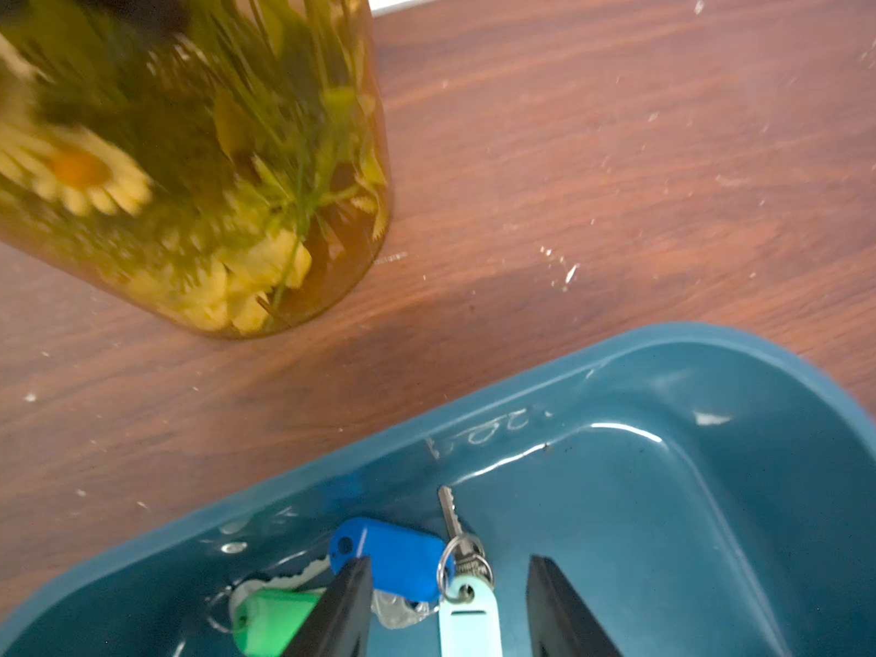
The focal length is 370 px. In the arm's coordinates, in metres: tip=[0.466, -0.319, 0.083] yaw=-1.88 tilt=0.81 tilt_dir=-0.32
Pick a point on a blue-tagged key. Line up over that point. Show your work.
Blue-tagged key: pixel (405, 553)
Spot straight below the gripper: (440, 535)
Error right in the image ≈ -0.013 m
Error up in the image ≈ -0.005 m
Image right, in the arm's axes = (cos(yaw), sin(yaw)) = (cos(-1.88), sin(-1.88)) = (-0.304, -0.953)
Image up, in the arm's axes = (-sin(yaw), cos(yaw)) = (0.953, -0.304)
Move = error right × image right + error up × image up = -0.013 × (-0.304, -0.953) + (-0.005) × (0.953, -0.304) = (-0.001, 0.014) m
Goal = tip + move = (0.466, -0.319) + (-0.001, 0.014) = (0.465, -0.305) m
Distance to move = √((-0.001)² + 0.014²) = 0.014 m
Lined up before the move (within 0.02 m)? 0.014 < 0.02, so yes
